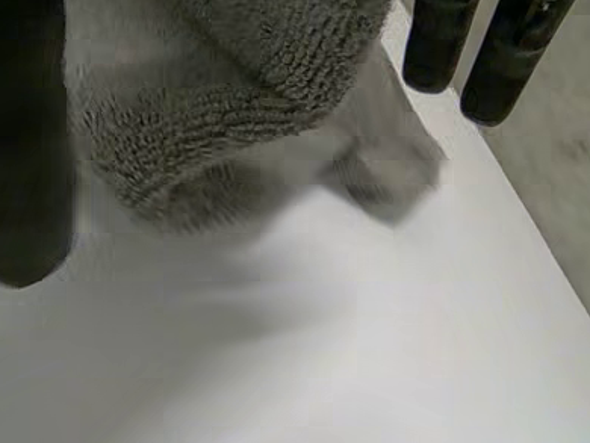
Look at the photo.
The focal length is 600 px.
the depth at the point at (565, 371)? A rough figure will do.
19 inches.
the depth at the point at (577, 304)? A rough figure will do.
23 inches.
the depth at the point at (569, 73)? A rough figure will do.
25 inches.
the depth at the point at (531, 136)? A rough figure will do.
25 inches.
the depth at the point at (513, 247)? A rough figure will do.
22 inches.
